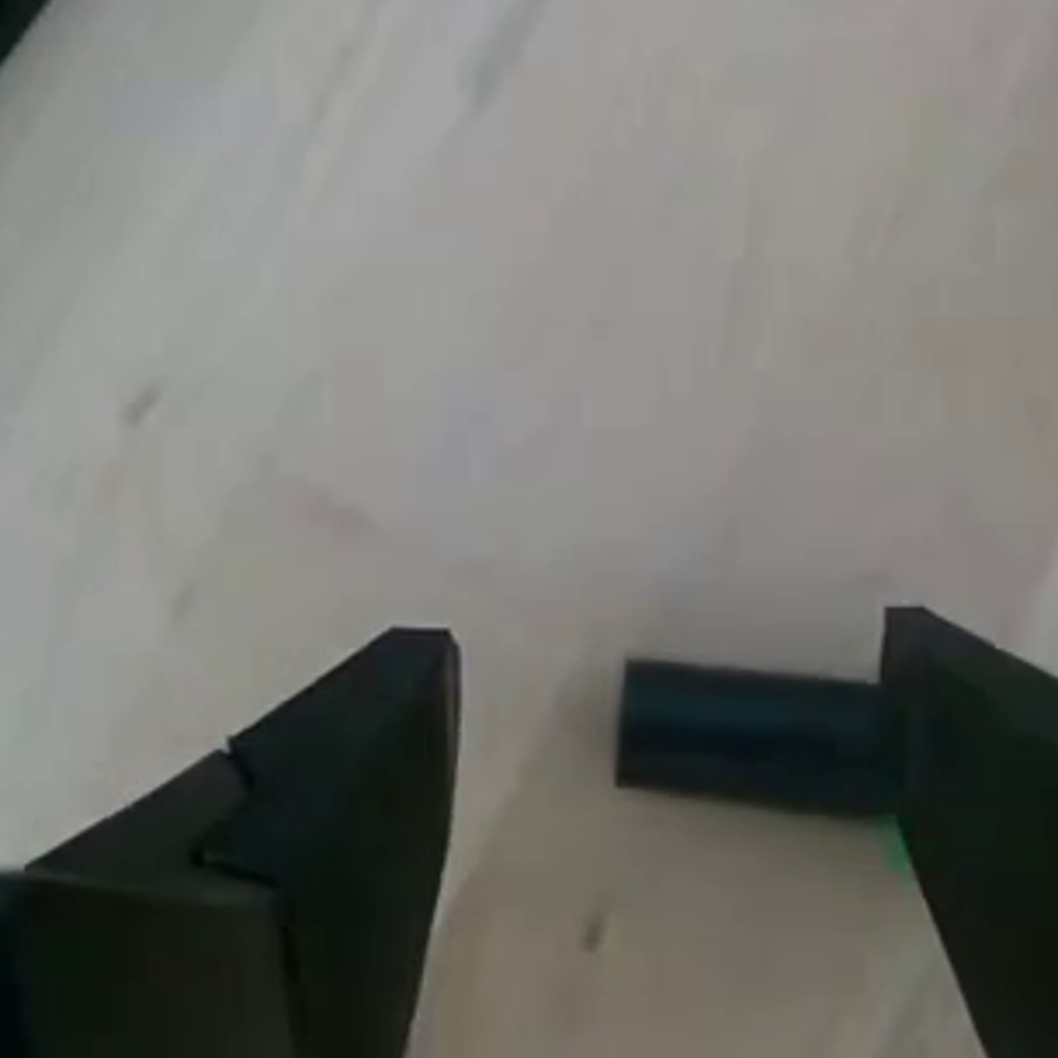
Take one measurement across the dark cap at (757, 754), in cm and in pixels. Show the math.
Real span: about 1.4 cm
Opposite edges: (753, 802), (766, 675)
Span in the image = sqrt((766 - 753)^2 + (802 - 675)^2) = 128 px
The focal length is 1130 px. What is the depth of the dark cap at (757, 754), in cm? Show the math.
Depth = focal length * real span / span in the image = 1130 * 1.4 / 128 = 12.4 cm
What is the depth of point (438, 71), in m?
0.156
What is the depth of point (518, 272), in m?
0.149
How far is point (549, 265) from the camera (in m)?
0.150
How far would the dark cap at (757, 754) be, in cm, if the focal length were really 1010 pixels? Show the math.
Depth = focal length * real span / span in the image = 1010 * 1.4 / 128 = 11.0 cm
